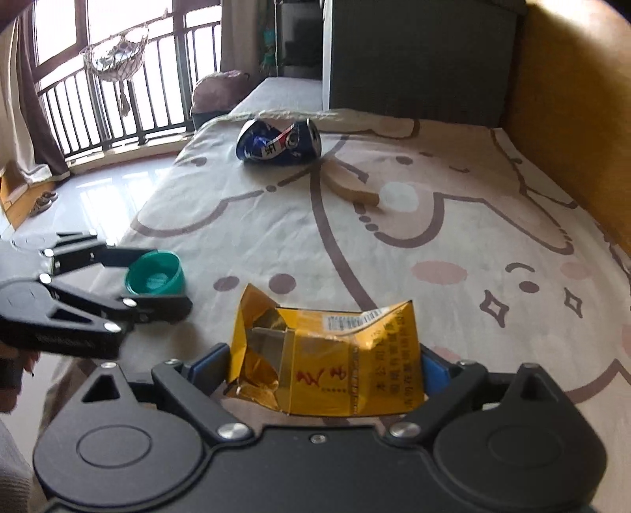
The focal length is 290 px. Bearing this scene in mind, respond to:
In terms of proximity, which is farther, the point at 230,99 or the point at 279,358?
the point at 230,99

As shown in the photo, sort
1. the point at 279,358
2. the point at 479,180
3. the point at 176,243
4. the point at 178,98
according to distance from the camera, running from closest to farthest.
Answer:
the point at 279,358 < the point at 176,243 < the point at 479,180 < the point at 178,98

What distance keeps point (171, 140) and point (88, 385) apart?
2191 millimetres

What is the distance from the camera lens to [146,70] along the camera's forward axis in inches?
54.16

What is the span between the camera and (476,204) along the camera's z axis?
30.2 centimetres

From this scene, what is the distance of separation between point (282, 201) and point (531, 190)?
35.5cm

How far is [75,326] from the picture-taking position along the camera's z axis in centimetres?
10.4

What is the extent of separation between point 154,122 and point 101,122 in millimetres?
516

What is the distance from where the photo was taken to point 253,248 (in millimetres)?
242

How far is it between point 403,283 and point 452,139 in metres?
0.37

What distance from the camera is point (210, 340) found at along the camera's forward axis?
0.18m

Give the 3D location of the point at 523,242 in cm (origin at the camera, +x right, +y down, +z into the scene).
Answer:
(21.2, -3.3, 25.5)

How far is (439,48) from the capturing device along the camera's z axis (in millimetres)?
361

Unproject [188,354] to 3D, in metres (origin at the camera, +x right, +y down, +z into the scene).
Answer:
(-0.085, 0.051, 0.169)

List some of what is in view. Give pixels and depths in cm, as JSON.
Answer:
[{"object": "squashed can", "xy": [278, 142], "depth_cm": 31.9}, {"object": "bed sheet", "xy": [454, 237], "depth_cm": 25.7}, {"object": "crumpled pack", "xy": [335, 363], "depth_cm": 10.6}]

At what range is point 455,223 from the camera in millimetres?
273

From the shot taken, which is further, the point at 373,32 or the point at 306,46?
the point at 306,46

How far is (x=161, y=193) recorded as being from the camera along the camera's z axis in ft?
1.01
